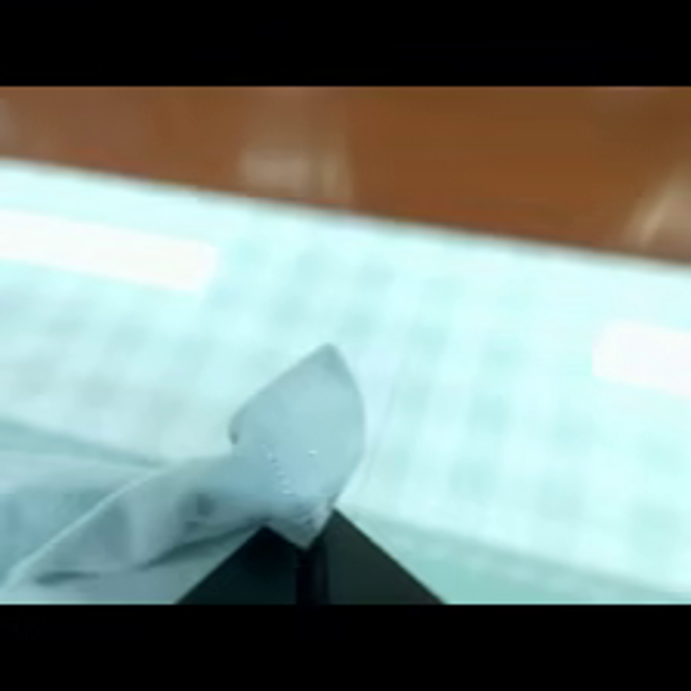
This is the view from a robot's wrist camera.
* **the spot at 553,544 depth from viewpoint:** 61.6 cm
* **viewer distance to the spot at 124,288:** 82.1 cm
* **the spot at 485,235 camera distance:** 80.5 cm
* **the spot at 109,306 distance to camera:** 81.0 cm
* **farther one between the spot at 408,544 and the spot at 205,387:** the spot at 205,387
